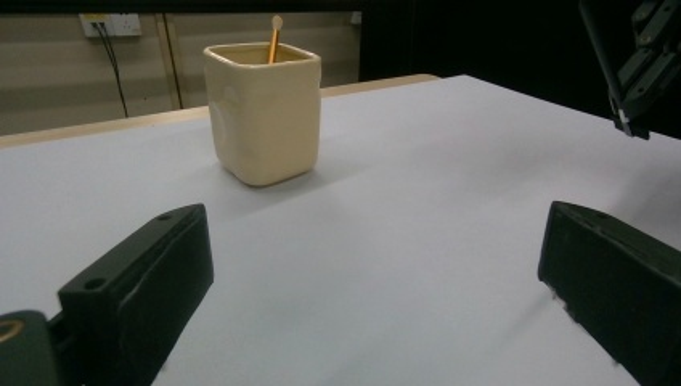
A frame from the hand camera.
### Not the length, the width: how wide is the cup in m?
0.096 metres

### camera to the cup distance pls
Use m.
0.270 metres

